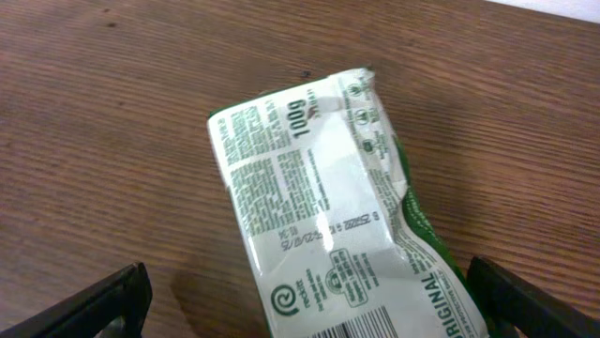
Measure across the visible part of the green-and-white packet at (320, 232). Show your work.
Real size ≈ 4.9 cm
Edges: (248, 256), (417, 202)
Apparent size = sqrt((417 - 248)^2 + (256 - 202)^2) = 177 px
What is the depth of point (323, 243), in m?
0.08
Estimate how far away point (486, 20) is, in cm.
13.9
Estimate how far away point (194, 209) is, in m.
0.11
